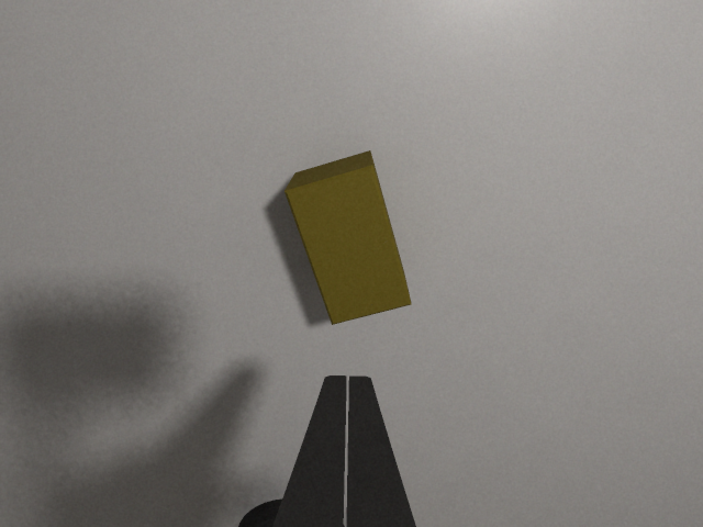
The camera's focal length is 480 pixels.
To be in line with pixel (592, 380), the fingertips should slide 16 centimeters to the right.
Getting the TCP in line with pixel (107, 193) takes 14 centimeters to the left and 2 centimeters up.
You point straight at pixel (37, 444) after moving 23 centimeters to the left and 17 centimeters down.
The forward offset of the block located at (348, 237) from the gripper's fingertips along the approach axis is 10 centimeters.
The remaining forward travel before the fingers are even with pixel (107, 193) is 15 centimeters.
